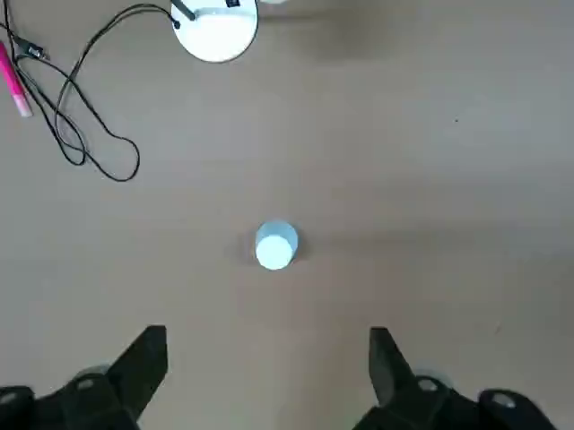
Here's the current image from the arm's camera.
In 3D, how far are the fingertips from the blue cup (cm)? A rough figure will do. Number only.
39
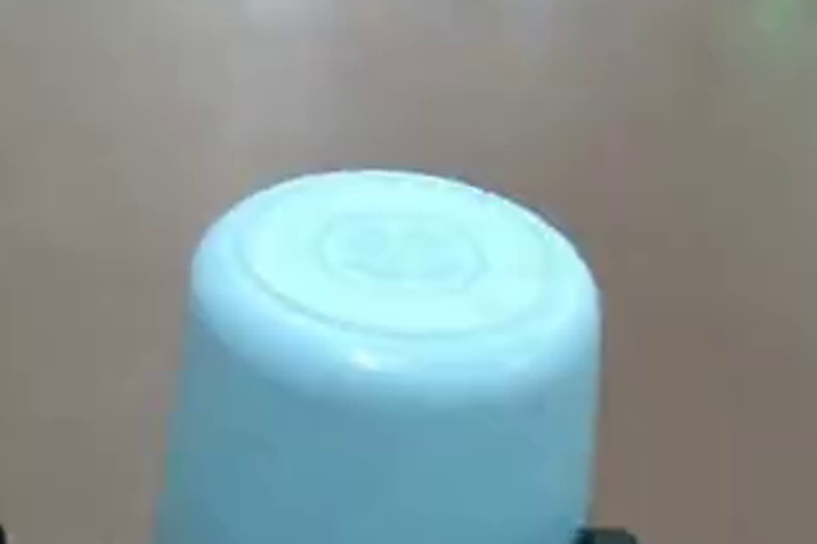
In 3D, how far are the fingertips from the blue IKEA cup located at (386, 466) (cm)? A rough figure will do. Number only.
5
